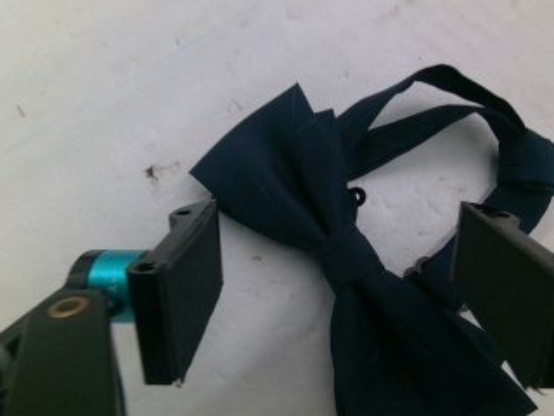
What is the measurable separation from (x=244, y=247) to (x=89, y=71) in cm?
9.6

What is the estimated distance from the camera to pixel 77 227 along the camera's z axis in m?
0.136

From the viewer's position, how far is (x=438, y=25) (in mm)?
160

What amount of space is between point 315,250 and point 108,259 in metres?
0.061

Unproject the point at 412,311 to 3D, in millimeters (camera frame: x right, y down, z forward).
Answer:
(38, 29, 103)

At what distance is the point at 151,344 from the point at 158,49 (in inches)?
5.02

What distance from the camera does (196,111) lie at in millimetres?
149

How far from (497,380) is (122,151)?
0.460 feet

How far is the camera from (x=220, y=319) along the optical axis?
0.414 ft

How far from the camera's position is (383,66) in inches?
6.07

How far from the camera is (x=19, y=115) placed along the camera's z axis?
5.88 inches

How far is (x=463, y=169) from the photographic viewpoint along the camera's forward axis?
14.0 cm

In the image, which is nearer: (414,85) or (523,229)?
(523,229)

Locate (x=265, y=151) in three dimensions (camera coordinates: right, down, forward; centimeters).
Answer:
(-0.4, -1.9, 12.8)

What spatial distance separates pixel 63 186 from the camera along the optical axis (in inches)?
5.54

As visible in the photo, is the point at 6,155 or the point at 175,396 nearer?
the point at 175,396

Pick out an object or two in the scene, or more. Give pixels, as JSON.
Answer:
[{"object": "bow tie", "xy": [341, 252]}]
